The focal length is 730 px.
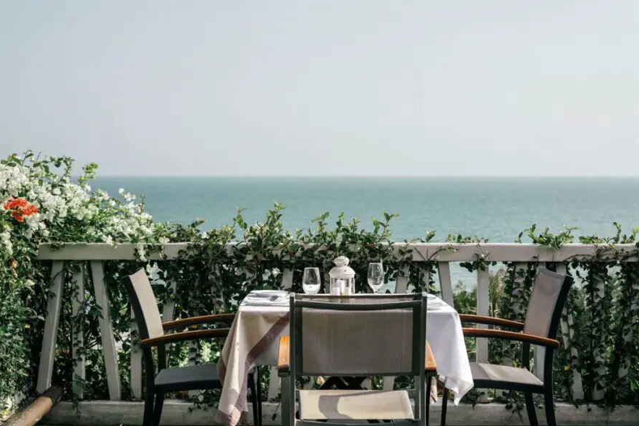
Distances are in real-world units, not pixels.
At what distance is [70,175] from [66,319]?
0.81 m

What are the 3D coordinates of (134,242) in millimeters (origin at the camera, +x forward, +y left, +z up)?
(3933, 1002, -161)

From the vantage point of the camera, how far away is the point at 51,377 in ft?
13.1

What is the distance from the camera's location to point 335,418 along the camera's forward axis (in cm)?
264

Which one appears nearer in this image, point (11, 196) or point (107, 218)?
point (11, 196)

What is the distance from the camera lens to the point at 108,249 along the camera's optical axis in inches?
154

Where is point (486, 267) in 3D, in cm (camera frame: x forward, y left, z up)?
(391, -90, -29)

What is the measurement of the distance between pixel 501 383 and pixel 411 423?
0.72 m

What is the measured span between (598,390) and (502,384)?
1099mm

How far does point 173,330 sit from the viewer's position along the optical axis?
4038 millimetres

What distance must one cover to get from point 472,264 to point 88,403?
2.22m

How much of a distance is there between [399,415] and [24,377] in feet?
7.27

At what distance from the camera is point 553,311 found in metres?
3.24

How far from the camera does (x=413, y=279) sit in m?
3.97

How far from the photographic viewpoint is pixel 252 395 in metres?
3.30

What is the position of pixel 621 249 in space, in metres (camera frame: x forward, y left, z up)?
(3.86, -1.61, -0.19)

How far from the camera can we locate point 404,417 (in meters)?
2.66

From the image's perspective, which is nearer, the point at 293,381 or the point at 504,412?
the point at 293,381

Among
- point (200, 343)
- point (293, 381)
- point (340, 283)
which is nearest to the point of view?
point (293, 381)

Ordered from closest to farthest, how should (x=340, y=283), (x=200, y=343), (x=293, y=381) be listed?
(x=293, y=381), (x=340, y=283), (x=200, y=343)

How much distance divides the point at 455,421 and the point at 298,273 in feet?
3.81

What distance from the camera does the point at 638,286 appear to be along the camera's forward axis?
392 centimetres
